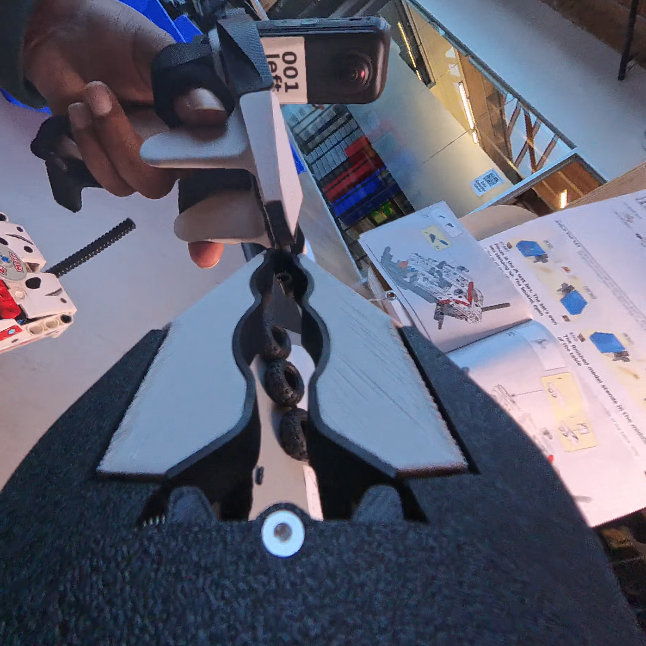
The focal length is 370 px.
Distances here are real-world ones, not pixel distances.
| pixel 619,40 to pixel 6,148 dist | 203.4 inches |
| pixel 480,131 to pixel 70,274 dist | 201.5 inches |
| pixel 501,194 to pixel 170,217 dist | 162.2 inches |
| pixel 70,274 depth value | 10.9 inches |
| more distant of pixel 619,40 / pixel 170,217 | pixel 619,40 |
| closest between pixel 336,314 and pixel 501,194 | pixel 336,314 |
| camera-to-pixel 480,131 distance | 173.7 inches |
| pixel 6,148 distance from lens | 11.0 inches |
